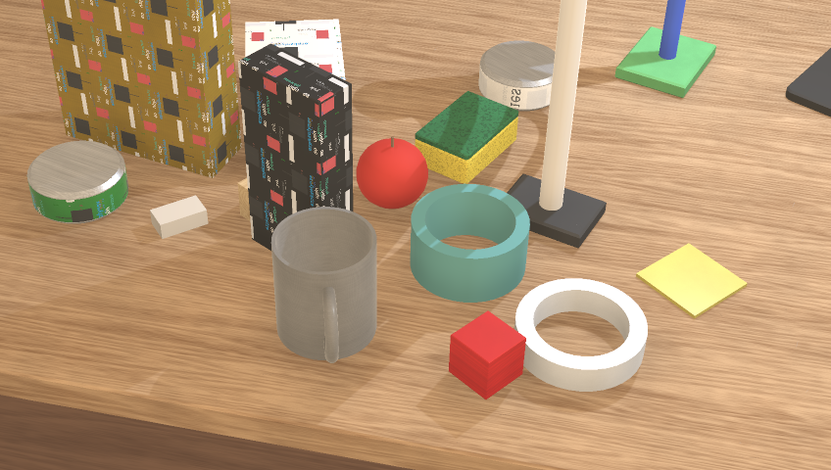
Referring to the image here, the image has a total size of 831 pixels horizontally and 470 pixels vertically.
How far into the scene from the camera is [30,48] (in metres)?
1.344

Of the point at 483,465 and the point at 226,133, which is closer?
the point at 483,465

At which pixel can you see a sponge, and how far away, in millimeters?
(466, 136), 1178 millimeters

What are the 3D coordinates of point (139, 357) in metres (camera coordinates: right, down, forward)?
(-0.216, 0.096, 0.998)

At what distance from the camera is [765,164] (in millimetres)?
1214

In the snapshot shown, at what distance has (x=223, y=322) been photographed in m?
1.031

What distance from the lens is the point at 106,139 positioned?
120.4cm

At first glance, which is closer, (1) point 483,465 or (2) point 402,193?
(1) point 483,465

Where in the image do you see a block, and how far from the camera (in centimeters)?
(178,216), 110.9 centimeters

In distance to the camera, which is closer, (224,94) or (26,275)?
(26,275)

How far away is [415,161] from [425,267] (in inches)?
4.45

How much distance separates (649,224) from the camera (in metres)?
1.139

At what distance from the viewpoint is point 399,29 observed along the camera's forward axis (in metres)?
1.389

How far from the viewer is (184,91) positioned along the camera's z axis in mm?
1125

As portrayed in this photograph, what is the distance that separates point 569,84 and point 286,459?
0.997m

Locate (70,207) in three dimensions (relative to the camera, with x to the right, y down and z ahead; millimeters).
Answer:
(-299, -24, 1106)

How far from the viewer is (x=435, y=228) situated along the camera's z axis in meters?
1.102

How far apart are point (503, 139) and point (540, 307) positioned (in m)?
0.234

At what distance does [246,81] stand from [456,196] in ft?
0.689
